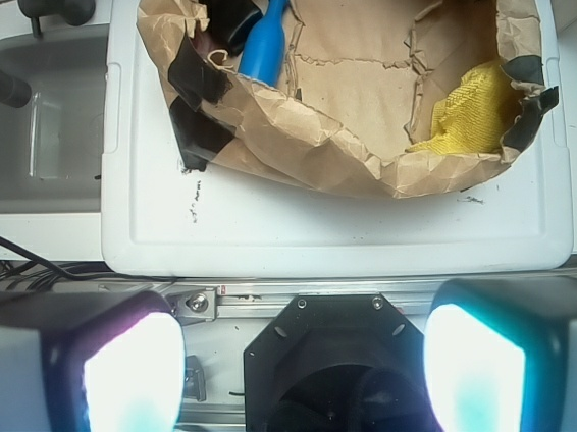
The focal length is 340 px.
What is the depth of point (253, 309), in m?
0.281
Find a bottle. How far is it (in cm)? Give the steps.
Position in the image: (263, 55)
Opposite edges: (251, 30), (284, 40)
Apparent size = sqrt((284 - 251)**2 + (40 - 30)**2) = 34 px
Real size ~ 2.9 cm
Depth = focal length * real size / apparent size = 340 * 2.9 / 34 = 29.0 cm
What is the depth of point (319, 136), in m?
0.181
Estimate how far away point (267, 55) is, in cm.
27.3
